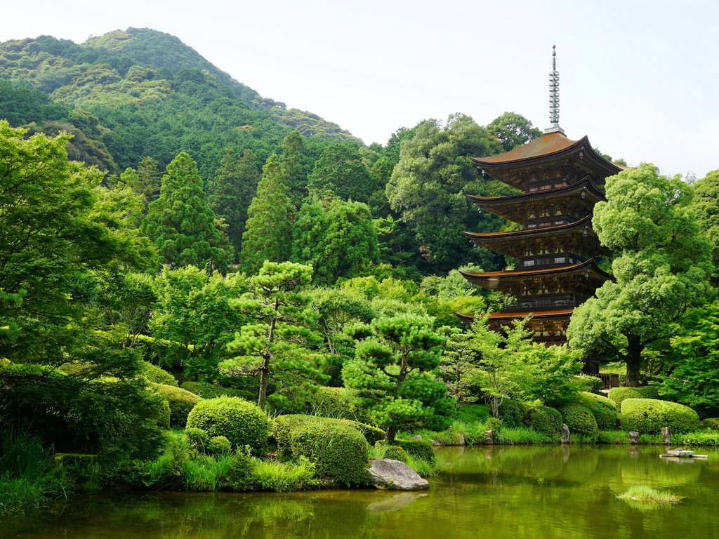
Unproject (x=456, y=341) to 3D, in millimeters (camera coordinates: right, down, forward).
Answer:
(3572, 2662, 22000)

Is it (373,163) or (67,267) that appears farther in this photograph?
(373,163)

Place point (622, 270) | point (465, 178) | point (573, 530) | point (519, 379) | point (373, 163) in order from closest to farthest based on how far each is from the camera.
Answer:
point (573, 530) < point (519, 379) < point (622, 270) < point (465, 178) < point (373, 163)

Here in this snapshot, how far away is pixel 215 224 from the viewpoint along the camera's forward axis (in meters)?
39.7

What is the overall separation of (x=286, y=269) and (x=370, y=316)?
384 inches

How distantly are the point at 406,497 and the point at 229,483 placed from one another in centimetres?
291

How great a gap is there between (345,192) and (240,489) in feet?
125

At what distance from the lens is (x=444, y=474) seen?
12508mm

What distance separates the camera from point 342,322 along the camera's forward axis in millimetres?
22281

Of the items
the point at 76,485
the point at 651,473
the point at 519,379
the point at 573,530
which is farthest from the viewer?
the point at 519,379

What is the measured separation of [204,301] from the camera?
17297 mm

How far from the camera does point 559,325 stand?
27.3 metres

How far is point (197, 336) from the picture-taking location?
17.1m

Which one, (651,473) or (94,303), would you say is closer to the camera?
(94,303)

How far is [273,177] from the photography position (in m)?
39.6

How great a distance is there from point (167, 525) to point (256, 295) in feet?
22.7

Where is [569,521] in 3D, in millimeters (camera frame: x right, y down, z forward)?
(2920, 3495, 8258)

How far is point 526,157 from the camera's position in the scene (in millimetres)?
30828

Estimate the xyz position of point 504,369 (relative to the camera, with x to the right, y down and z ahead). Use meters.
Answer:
(4.95, 3.41, 20.30)

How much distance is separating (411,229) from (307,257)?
11.0 m

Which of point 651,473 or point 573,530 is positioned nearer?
point 573,530

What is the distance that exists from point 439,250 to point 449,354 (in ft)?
70.5

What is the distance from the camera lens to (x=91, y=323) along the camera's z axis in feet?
33.6
